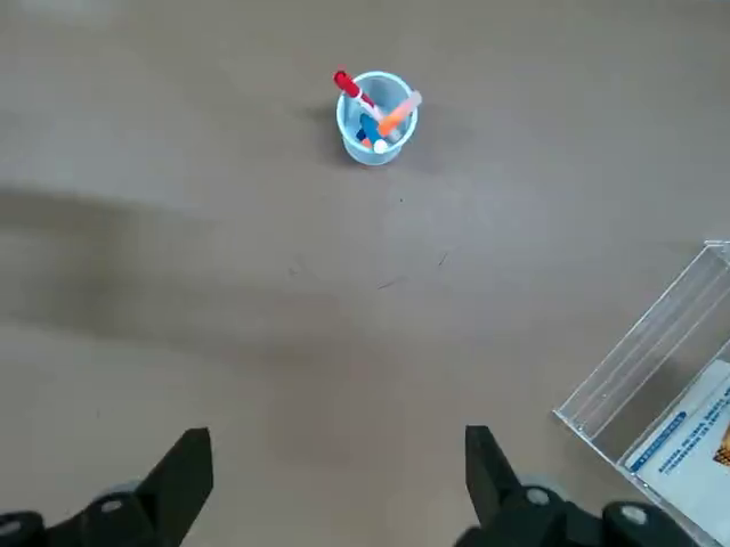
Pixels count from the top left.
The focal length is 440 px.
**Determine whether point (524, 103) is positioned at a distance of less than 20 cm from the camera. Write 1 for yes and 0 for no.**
0

